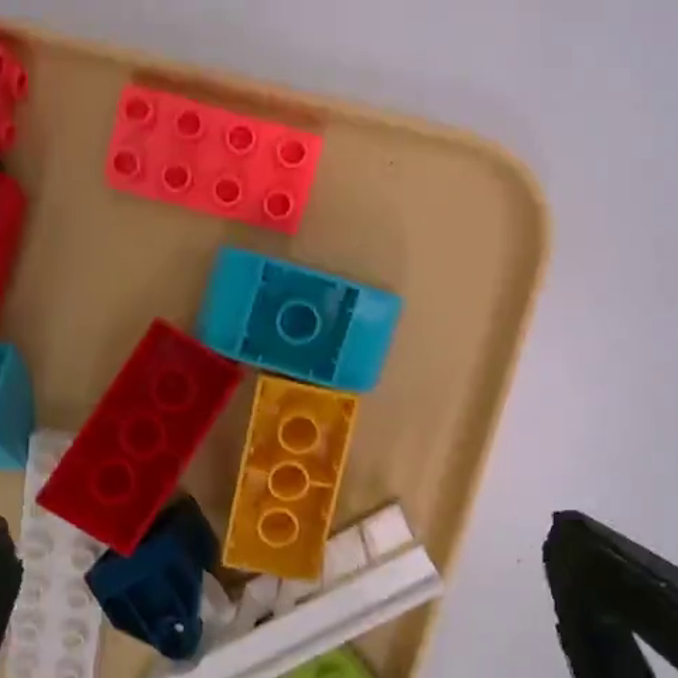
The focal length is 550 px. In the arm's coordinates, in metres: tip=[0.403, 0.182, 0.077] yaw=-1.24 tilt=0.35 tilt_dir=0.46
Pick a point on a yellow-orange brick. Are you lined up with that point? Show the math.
Yellow-orange brick: at (291, 478)
Going straight down, the gripper lands at: (294, 426)
Offset right in the picture ≈ -0.001 m
Offset up in the picture ≈ -0.018 m
Picture right, in the arm's axes = (cos(yaw), sin(yaw)) = (cos(-1.24), sin(-1.24)) = (0.325, -0.946)
Picture up, in the arm's axes = (-sin(yaw), cos(yaw)) = (0.946, 0.325)
Move = offset right × picture right + offset up × picture up = -0.001 × (0.325, -0.946) + (-0.018) × (0.946, 0.325) = (-0.017, -0.005) m
Target = tip + move = (0.403, 0.182) + (-0.017, -0.005) = (0.386, 0.177) m
Length of the move = √((-0.017)² + (-0.005)²) = 0.018 m
Lined up (within 0.02 m)? 0.018 < 0.02, so yes
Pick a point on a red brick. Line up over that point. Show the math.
Red brick: at (215, 158)
Going straight down, the gripper lands at: (294, 426)
Offset right in the picture ≈ -0.025 m
Offset up in the picture ≈ 0.085 m
Picture right, in the arm's axes = (cos(yaw), sin(yaw)) = (cos(-1.24), sin(-1.24)) = (0.325, -0.946)
Picture up, in the arm's axes = (-sin(yaw), cos(yaw)) = (0.946, 0.325)
Move = offset right × picture right + offset up × picture up = -0.025 × (0.325, -0.946) + 0.085 × (0.946, 0.325) = (0.072, 0.051) m
Target = tip + move = (0.403, 0.182) + (0.072, 0.051) = (0.475, 0.233) m
Length of the move = √(0.072² + 0.051²) = 0.088 m
Lined up before moving (within 0.02 m)? 0.088 ≥ 0.02, so no
